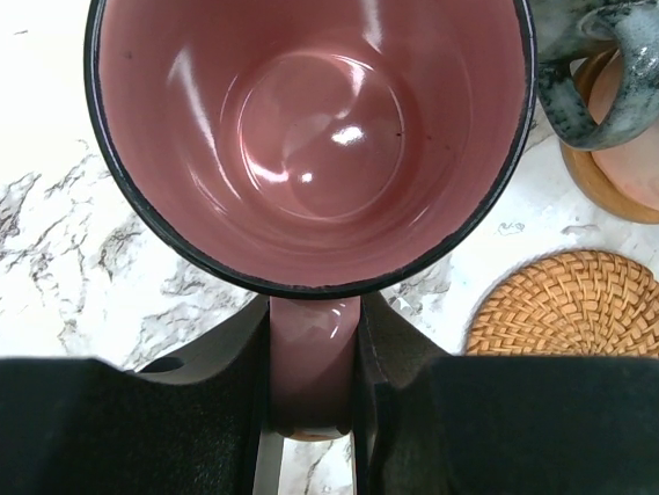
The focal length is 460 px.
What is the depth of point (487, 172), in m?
0.091
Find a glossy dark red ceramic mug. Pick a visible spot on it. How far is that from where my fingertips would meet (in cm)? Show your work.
Where the fingertips would meet: pixel (321, 279), depth ~ 14.9 cm
Glossy dark red ceramic mug: pixel (312, 106), depth ~ 12.4 cm
Forward = object depth - fingertip depth = 12.4 - 14.9 = -2.5 cm
Right of the fingertips ~ -0.1 cm
Down from the fingertips ~ -5.0 cm
Distance = sqrt(forward**2 + right**2 + down**2) = sqrt((-2.5)**2 + (-0.1)**2 + (-5.0)**2) = 5.6 cm
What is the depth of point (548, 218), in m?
0.214
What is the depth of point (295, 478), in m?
0.220
